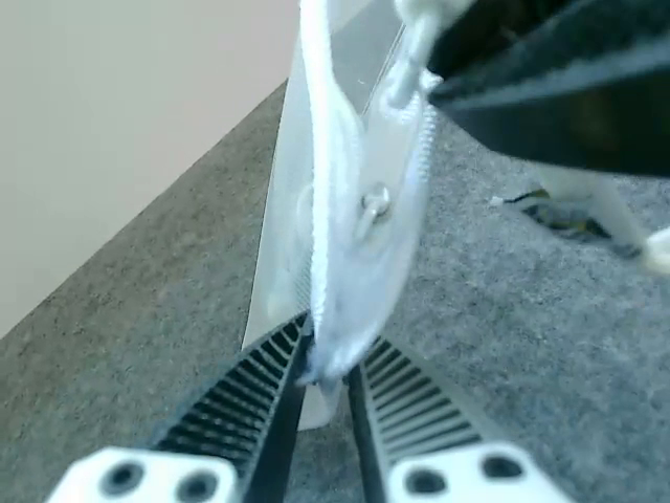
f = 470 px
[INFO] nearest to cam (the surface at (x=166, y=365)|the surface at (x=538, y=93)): The surface at (x=538, y=93).
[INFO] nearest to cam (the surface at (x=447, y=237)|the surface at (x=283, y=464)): The surface at (x=283, y=464).
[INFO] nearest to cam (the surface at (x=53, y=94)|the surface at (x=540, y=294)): The surface at (x=540, y=294).
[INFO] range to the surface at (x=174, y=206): 42 cm.
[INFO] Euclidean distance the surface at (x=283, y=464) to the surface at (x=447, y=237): 20 cm.
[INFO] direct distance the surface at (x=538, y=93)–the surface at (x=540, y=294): 18 cm.
